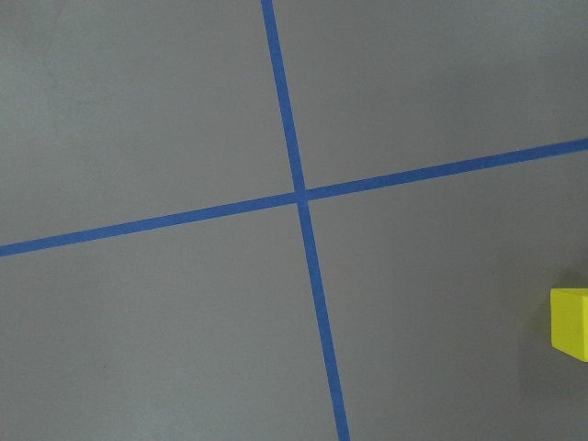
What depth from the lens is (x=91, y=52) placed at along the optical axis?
0.402 metres

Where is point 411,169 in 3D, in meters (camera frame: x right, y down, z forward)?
(0.103, -0.047, 0.376)

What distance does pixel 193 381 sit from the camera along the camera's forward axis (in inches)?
15.38

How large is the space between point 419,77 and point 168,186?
24.6 cm

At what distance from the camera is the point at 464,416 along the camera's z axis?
370mm

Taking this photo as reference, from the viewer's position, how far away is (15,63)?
1.338ft

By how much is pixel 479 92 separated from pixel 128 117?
318mm

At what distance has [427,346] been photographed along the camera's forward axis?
374 millimetres

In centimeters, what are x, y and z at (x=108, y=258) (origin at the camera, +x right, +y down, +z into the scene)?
(-17.3, 3.4, 39.8)

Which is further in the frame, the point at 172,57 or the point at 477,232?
the point at 172,57

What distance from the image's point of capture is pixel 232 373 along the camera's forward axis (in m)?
0.388

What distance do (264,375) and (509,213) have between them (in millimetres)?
259

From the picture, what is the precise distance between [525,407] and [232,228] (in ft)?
0.980

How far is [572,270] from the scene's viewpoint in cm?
36.4

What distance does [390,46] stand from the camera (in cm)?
37.9

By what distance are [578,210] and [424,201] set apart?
0.424 ft

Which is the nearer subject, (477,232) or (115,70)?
(477,232)

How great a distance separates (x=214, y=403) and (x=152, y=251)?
151 millimetres

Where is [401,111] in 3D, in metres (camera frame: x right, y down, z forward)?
(0.096, -0.098, 0.377)

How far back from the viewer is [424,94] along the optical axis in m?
0.376
